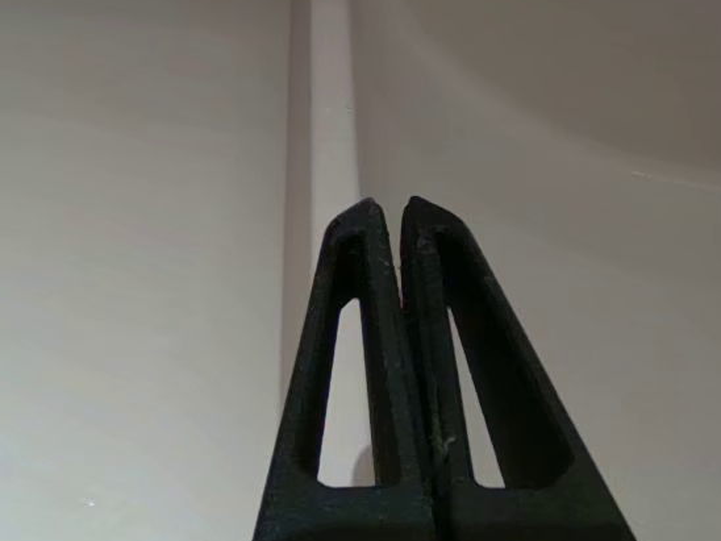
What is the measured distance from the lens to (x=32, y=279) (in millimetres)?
316

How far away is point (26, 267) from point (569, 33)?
0.30m

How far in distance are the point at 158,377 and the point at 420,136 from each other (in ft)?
0.67

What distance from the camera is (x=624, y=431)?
1.233ft

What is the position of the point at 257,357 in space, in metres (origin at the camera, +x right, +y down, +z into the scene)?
(-0.038, 0.032, 0.306)

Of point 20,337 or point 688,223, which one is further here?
point 688,223

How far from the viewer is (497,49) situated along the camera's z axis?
0.46 metres

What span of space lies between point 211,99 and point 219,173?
5.2cm

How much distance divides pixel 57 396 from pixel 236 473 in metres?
0.07

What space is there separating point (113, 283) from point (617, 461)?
22.0 centimetres

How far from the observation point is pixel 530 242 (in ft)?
1.43

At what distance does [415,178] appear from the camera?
42.3 centimetres

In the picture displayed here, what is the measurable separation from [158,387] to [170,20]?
229mm

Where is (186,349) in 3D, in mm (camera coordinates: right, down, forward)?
(-63, 29, 304)

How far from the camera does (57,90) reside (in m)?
0.39

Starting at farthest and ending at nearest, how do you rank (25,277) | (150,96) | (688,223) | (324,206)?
(688,223) > (150,96) > (25,277) > (324,206)

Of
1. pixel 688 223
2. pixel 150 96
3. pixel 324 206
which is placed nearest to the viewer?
pixel 324 206

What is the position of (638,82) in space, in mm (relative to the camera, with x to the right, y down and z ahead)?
(149, -101, 468)

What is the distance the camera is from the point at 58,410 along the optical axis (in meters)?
0.28

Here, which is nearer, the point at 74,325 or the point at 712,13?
the point at 74,325

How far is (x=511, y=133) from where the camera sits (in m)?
0.47

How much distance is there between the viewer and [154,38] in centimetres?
42.9
